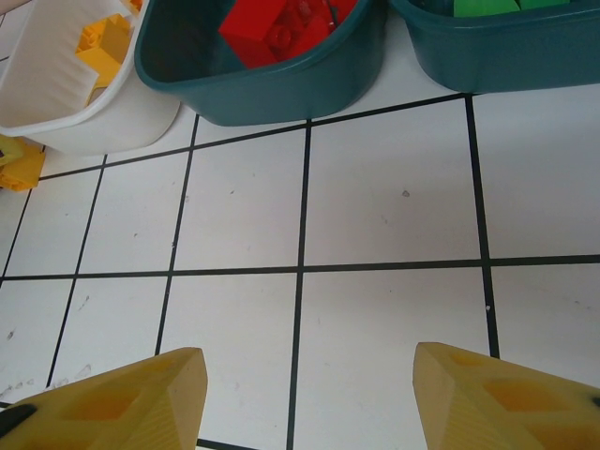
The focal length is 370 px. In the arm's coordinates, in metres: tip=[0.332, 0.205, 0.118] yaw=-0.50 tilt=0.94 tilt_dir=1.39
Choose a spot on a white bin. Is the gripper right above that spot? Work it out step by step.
White bin: at (47, 84)
Going straight down, the gripper lands at: (392, 375)
Gap right in the picture: about -0.284 m
Gap up in the picture: about 0.261 m
Picture right, in the arm's axes = (cos(yaw), sin(yaw)) = (cos(-0.50), sin(-0.50)) = (0.878, -0.479)
Picture up, in the arm's axes = (-sin(yaw), cos(yaw)) = (0.479, 0.878)
Move = gap right * picture right + gap up * picture up = -0.284 * (0.878, -0.479) + 0.261 * (0.479, 0.878) = (-0.124, 0.365) m
New position = tip + move = (0.332, 0.205) + (-0.124, 0.365) = (0.208, 0.570) m
Length of the move = sqrt((-0.124)^2 + 0.365^2) = 0.385 m
Lined up (within 0.02 m)? 0.385 >= 0.02, so no
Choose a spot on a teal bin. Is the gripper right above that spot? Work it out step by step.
Teal bin: at (184, 60)
Going straight down, the gripper lands at: (392, 375)
Gap right in the picture: about -0.122 m
Gap up in the picture: about 0.223 m
Picture right, in the arm's axes = (cos(yaw), sin(yaw)) = (cos(-0.50), sin(-0.50)) = (0.878, -0.479)
Picture up, in the arm's axes = (-sin(yaw), cos(yaw)) = (0.479, 0.878)
Move = gap right * picture right + gap up * picture up = -0.122 * (0.878, -0.479) + 0.223 * (0.479, 0.878) = (0.000, 0.254) m
New position = tip + move = (0.332, 0.205) + (0.000, 0.254) = (0.332, 0.459) m
Length of the move = sqrt(0.000^2 + 0.254^2) = 0.254 m
Lined up (within 0.02 m)? 0.254 >= 0.02, so no
